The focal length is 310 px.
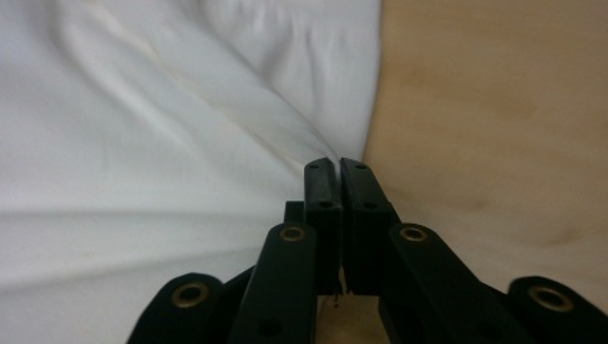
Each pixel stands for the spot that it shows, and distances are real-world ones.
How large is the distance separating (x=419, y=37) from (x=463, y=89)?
4.1cm

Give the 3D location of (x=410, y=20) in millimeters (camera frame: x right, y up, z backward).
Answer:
(64, 89, -184)

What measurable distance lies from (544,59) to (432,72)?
2.32 inches

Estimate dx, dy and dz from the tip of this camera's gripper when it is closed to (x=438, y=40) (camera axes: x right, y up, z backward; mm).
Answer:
(67, 81, -63)

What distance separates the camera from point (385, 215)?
7.6 cm

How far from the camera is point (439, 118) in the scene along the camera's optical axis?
0.16 meters

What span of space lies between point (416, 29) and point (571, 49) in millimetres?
81

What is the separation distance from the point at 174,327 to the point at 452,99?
159 mm

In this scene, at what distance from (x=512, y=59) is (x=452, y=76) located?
1.36 inches

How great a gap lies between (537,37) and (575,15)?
0.03 m

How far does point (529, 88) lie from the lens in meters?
0.16

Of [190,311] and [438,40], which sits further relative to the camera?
[438,40]

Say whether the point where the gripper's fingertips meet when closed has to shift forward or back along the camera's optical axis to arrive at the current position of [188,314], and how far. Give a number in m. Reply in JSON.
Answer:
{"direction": "back", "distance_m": 0.059}

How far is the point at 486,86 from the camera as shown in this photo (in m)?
0.16

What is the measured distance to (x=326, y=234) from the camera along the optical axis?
0.08m

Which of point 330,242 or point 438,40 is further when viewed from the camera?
point 438,40

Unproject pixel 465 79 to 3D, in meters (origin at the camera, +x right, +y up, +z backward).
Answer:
(0.085, 0.049, -0.164)

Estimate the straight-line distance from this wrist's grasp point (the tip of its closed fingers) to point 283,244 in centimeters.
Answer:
4.7

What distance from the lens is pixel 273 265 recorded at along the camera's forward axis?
63mm

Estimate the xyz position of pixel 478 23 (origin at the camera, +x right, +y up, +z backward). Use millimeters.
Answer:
(101, 85, -178)

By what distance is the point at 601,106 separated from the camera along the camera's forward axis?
149 mm

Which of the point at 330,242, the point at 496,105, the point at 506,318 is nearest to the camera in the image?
the point at 506,318

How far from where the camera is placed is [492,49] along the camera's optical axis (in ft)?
0.56

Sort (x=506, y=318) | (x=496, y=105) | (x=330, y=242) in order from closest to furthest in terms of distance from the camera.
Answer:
(x=506, y=318)
(x=330, y=242)
(x=496, y=105)

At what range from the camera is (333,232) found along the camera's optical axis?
0.08 m

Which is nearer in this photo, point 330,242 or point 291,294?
point 291,294

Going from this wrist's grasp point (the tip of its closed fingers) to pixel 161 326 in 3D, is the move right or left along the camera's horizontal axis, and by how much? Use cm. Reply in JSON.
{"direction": "left", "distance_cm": 3.3}
